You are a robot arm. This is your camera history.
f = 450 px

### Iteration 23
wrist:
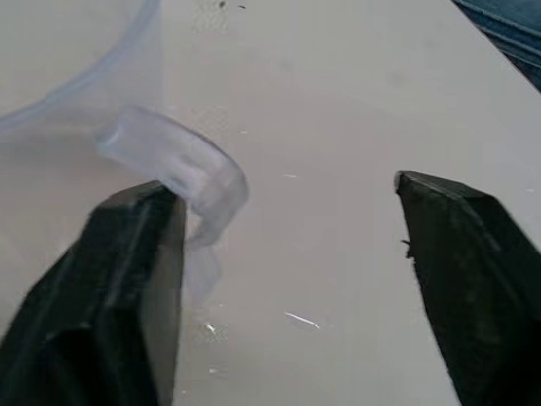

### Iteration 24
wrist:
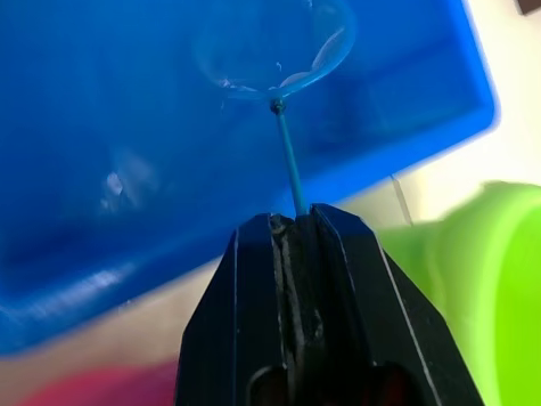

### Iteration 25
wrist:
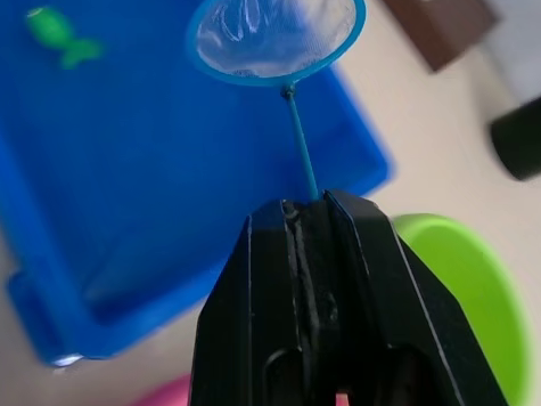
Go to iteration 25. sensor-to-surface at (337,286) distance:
2.7 inches
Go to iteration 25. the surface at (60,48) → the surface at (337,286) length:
8.9 inches
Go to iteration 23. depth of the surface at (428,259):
3.4 inches
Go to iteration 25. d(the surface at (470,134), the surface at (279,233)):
19.0 inches
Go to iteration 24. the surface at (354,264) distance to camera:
2.6 inches
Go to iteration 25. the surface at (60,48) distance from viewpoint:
9.1 inches
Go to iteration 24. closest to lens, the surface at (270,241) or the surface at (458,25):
the surface at (270,241)
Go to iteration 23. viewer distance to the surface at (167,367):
2.8 inches
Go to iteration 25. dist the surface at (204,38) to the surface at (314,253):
5.9 inches
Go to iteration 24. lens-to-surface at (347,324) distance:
2.4 inches
